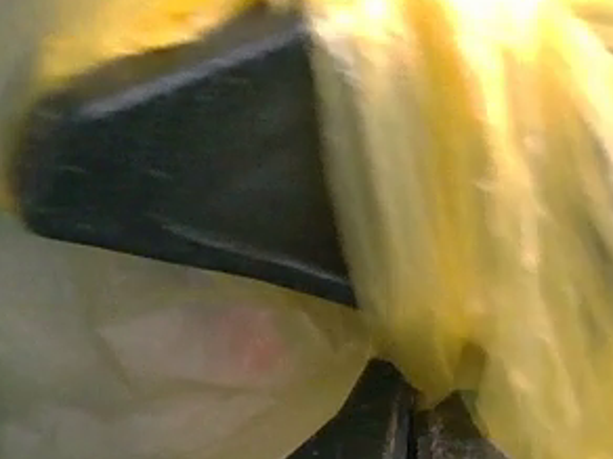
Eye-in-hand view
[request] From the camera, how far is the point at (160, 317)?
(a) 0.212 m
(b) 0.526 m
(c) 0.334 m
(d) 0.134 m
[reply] (d)
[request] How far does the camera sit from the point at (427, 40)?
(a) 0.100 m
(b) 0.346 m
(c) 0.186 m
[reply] (a)
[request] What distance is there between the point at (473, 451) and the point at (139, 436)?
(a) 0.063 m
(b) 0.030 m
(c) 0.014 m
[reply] (a)
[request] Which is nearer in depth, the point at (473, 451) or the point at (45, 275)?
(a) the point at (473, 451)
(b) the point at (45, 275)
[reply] (a)
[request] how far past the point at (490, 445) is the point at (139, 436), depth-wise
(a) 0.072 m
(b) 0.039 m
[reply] (b)
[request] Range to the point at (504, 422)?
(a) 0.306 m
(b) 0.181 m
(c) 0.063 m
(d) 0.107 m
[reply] (d)
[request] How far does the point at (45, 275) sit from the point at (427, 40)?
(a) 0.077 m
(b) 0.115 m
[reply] (a)
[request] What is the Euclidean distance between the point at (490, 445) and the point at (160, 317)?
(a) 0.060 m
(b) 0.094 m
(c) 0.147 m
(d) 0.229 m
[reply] (a)
